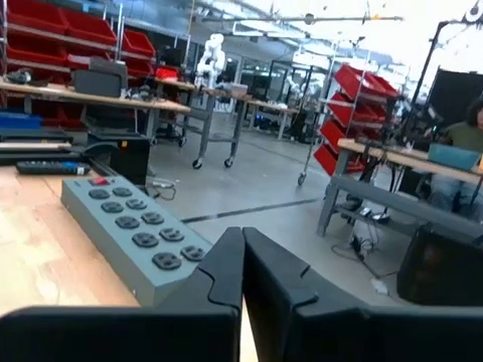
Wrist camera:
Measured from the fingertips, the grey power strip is 30 cm away.
